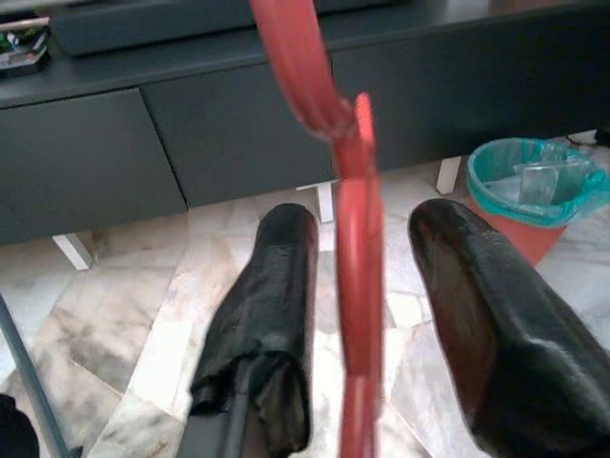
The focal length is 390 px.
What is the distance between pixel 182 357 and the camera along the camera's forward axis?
2.859 ft

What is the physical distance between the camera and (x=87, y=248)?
3.641 feet

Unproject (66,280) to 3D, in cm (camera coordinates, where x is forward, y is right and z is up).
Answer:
(106.4, -66.6, -16.8)

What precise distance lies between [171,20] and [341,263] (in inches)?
34.70

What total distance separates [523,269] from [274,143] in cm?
81.5

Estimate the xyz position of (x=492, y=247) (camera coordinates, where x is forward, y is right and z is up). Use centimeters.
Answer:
(7.0, 3.4, -0.5)

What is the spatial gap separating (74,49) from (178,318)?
24.94 inches

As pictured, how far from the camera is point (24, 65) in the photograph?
0.77 metres

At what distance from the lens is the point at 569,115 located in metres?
0.95

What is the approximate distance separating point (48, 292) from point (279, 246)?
1.20 metres

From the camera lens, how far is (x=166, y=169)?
33.14 inches

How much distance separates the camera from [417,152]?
3.086 ft

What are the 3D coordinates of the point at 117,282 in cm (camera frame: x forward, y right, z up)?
(103.1, -50.6, -16.9)

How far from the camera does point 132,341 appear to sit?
0.91m

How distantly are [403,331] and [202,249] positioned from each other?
0.59 metres

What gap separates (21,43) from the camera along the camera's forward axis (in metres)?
0.85

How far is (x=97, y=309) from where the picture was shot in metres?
0.98

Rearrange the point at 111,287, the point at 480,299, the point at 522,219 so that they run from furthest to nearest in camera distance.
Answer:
the point at 111,287, the point at 522,219, the point at 480,299

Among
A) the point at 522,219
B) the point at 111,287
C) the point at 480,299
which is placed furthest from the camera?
the point at 111,287

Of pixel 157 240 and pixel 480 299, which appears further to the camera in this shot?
pixel 157 240

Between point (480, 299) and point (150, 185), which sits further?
point (150, 185)

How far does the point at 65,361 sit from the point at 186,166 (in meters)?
0.54

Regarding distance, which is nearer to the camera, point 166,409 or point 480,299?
point 480,299
